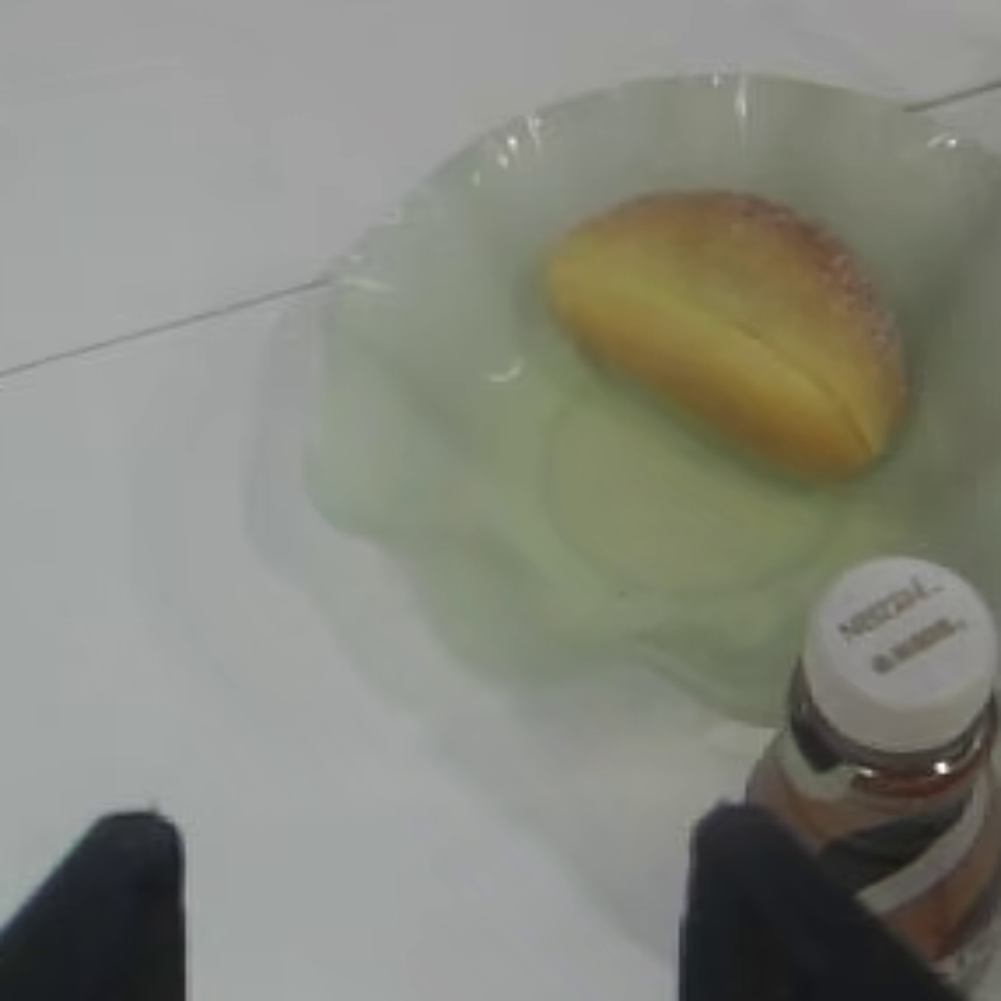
[INFO] less depth (the wavy green plate vs the coffee bottle): the coffee bottle
[INFO] width of the bread: 64 millimeters
[INFO] spatial distance the bread at [729, 327] to the wavy green plate at [432, 505]: 97 millimeters
